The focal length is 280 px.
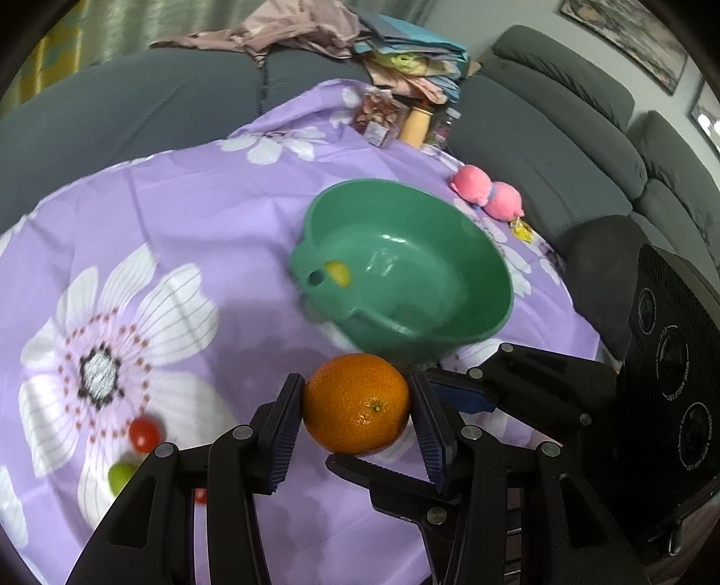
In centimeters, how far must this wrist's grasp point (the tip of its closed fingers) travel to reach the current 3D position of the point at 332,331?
8.2

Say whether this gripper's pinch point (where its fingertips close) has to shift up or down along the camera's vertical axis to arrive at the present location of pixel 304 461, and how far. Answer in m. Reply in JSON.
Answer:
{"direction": "down", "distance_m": 0.072}

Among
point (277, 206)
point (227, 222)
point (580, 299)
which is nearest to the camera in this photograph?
point (227, 222)

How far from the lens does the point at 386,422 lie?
94mm

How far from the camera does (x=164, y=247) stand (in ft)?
0.73

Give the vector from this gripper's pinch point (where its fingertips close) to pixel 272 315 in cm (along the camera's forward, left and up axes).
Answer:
(7.8, 6.7, 2.9)

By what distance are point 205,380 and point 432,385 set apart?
0.16 meters

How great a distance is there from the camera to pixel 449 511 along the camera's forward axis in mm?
73

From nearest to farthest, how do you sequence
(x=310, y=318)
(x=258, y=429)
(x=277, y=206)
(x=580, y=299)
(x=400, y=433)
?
(x=258, y=429) < (x=400, y=433) < (x=310, y=318) < (x=277, y=206) < (x=580, y=299)

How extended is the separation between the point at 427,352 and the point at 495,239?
1.313 feet

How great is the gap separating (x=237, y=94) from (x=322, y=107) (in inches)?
7.11

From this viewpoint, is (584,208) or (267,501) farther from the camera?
(584,208)

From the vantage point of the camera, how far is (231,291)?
209mm

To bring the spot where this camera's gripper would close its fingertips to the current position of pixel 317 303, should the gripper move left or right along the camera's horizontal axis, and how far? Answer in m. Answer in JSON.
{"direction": "left", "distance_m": 0.026}

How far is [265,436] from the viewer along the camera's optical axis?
0.08 meters

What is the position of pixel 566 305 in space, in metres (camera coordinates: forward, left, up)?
(0.476, -0.449, 0.005)

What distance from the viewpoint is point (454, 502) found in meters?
0.07

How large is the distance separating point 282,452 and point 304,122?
2.013 ft

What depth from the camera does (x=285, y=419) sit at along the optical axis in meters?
0.09

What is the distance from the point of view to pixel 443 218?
299mm

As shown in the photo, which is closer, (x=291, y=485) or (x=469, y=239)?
(x=291, y=485)

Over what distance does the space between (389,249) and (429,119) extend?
1.761ft

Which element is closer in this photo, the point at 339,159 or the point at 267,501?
the point at 267,501

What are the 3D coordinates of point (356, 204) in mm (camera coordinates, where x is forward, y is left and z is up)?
(281, 3, 109)

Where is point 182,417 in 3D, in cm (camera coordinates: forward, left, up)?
(16.1, 12.9, -8.0)

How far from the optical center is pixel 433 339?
0.562ft

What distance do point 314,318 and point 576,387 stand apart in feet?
0.59
